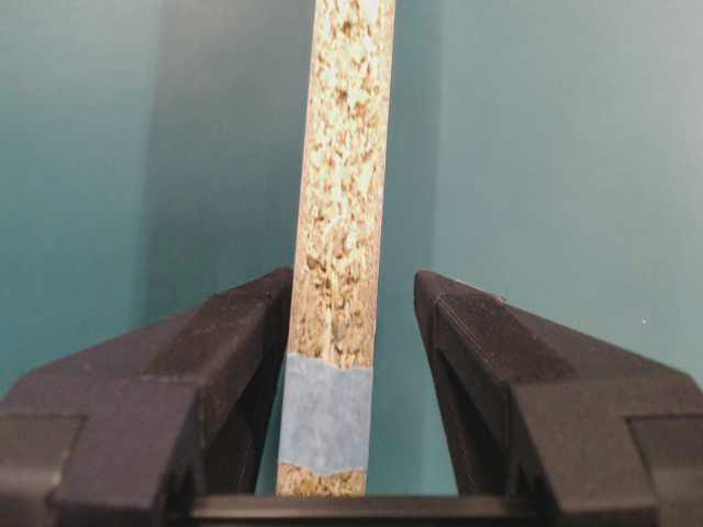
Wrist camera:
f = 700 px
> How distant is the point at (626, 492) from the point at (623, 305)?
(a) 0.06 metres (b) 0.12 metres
(b)
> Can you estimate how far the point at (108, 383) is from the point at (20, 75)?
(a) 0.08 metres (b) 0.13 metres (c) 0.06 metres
(b)
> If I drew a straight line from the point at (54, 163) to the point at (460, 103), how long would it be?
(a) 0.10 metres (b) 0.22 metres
(a)
